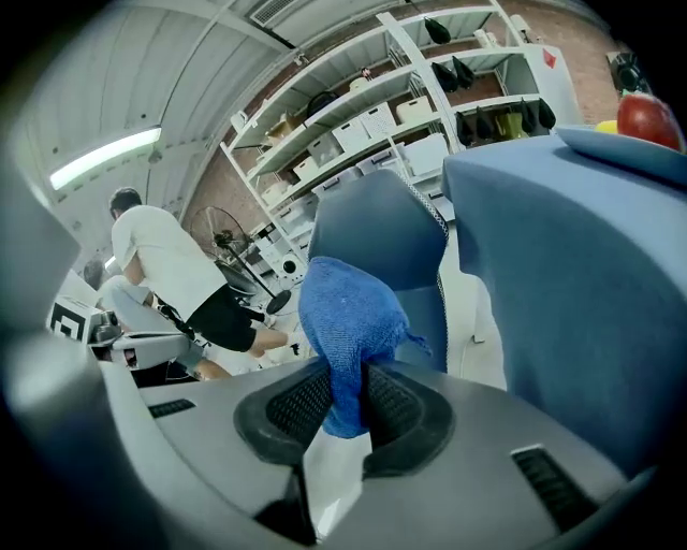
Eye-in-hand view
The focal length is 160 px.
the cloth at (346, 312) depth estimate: 4 in
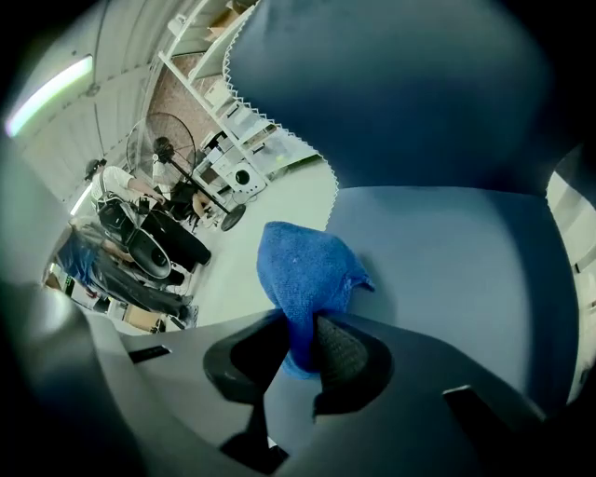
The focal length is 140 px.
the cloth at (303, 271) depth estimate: 4 in
